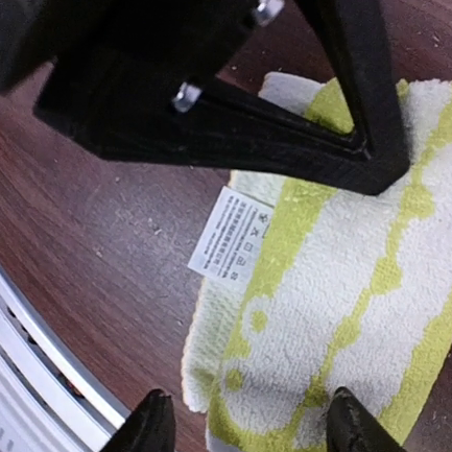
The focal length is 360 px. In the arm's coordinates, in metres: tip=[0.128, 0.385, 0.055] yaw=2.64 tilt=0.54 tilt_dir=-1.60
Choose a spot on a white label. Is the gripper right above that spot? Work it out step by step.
White label: at (224, 256)
Spot straight below the gripper: (252, 401)
Offset right in the picture ≈ -0.013 m
Offset up in the picture ≈ 0.044 m
Picture right, in the arm's axes = (cos(yaw), sin(yaw)) = (cos(2.64), sin(2.64)) = (-0.877, 0.481)
Picture up, in the arm's axes = (-sin(yaw), cos(yaw)) = (-0.481, -0.877)
Move = offset right × picture right + offset up × picture up = -0.013 × (-0.877, 0.481) + 0.044 × (-0.481, -0.877) = (-0.010, -0.045) m
Goal = tip + move = (0.128, 0.385) + (-0.010, -0.045) = (0.118, 0.340) m
Length of the move = √((-0.010)² + (-0.045)²) = 0.046 m
Lined up (within 0.02 m)? 0.046 ≥ 0.02, so no
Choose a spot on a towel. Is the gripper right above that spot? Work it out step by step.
Towel: at (353, 300)
Spot straight below the gripper: (252, 401)
Offset right in the picture ≈ 0.028 m
Offset up in the picture ≈ 0.032 m
Picture right, in the arm's axes = (cos(yaw), sin(yaw)) = (cos(2.64), sin(2.64)) = (-0.877, 0.481)
Picture up, in the arm's axes = (-sin(yaw), cos(yaw)) = (-0.481, -0.877)
Move = offset right × picture right + offset up × picture up = 0.028 × (-0.877, 0.481) + 0.032 × (-0.481, -0.877) = (-0.040, -0.015) m
Goal = tip + move = (0.128, 0.385) + (-0.040, -0.015) = (0.088, 0.370) m
Length of the move = √((-0.040)² + (-0.015)²) = 0.043 m
Lined up (within 0.02 m)? 0.043 ≥ 0.02, so no
